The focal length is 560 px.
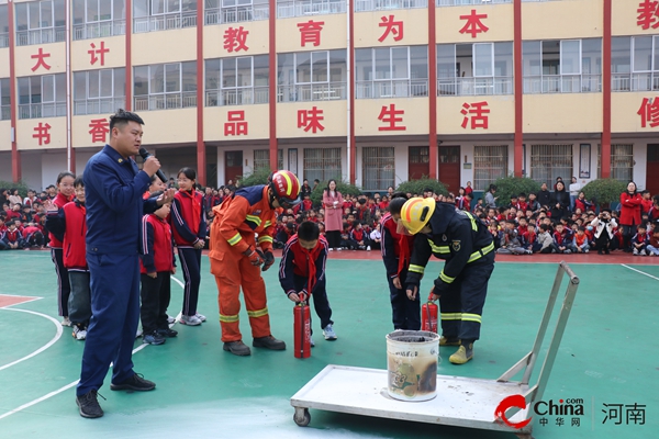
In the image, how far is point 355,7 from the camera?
21.8 meters

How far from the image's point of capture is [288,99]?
22.8 meters

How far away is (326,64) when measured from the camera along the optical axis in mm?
22344

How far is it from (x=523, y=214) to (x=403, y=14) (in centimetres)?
999

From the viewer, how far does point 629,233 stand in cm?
1489

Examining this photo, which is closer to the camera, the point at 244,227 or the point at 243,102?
the point at 244,227

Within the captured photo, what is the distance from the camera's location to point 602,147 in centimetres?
2023

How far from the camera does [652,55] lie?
2012 centimetres

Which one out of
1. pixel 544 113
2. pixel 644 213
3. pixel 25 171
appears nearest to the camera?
pixel 644 213

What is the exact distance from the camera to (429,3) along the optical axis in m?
21.0

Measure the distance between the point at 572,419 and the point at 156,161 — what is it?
11.4ft

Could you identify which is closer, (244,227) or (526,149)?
(244,227)

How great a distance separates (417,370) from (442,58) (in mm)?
19374

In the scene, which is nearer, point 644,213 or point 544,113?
point 644,213

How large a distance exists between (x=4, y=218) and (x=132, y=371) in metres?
16.9

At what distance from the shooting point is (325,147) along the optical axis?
24016mm

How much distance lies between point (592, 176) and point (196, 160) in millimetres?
17456

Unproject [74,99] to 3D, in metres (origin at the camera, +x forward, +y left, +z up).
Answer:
(25.67, 11.64, 5.48)

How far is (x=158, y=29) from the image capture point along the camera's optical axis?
80.2 ft

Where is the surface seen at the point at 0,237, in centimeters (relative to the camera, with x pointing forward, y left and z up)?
(1744, 1019, -56)

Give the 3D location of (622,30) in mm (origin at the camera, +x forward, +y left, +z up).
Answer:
(20062, -10430, 6751)

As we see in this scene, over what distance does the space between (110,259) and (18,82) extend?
2706 centimetres

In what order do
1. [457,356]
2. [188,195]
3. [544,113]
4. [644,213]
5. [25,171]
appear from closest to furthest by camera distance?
[457,356], [188,195], [644,213], [544,113], [25,171]
